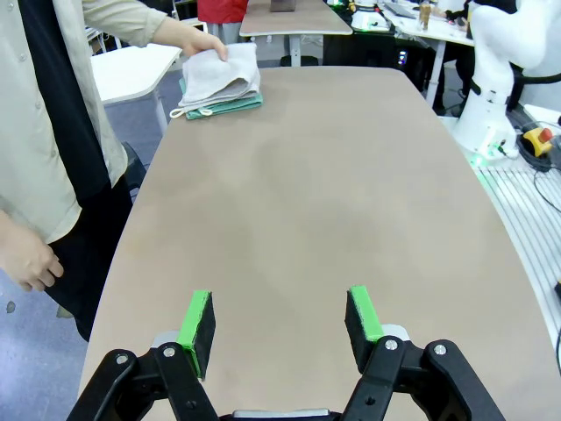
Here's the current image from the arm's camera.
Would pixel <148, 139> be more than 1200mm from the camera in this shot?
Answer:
yes
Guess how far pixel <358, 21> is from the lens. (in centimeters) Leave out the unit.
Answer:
160.4
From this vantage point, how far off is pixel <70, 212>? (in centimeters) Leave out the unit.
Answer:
44.7
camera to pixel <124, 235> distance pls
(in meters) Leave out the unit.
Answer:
0.444
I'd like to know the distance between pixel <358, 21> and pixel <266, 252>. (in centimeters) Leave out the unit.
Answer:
176.0
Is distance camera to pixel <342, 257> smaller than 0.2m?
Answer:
no
